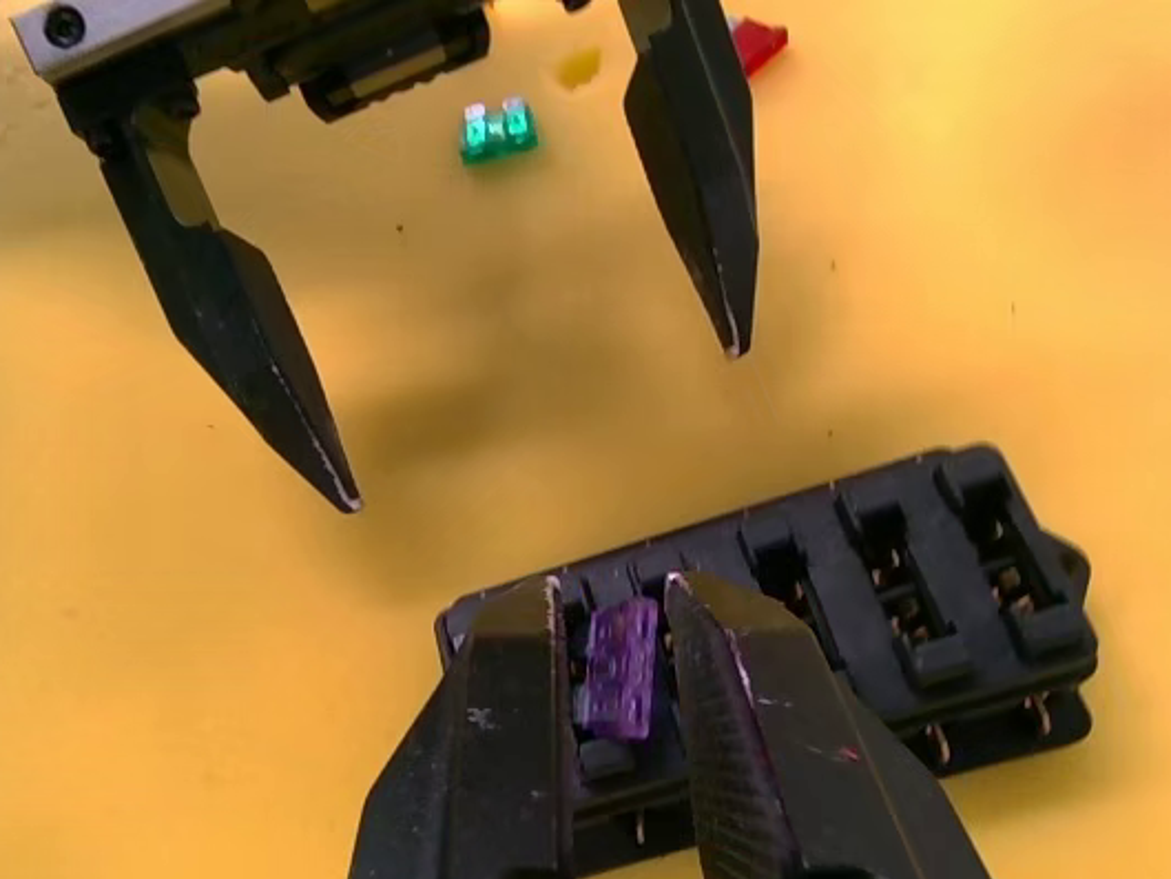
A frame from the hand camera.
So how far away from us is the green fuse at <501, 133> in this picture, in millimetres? 199 mm
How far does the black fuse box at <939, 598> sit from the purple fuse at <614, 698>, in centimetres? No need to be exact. 5 cm
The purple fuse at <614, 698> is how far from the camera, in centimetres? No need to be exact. 12 cm
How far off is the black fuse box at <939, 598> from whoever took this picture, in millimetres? 117 mm
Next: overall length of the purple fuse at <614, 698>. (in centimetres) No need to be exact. 2 cm
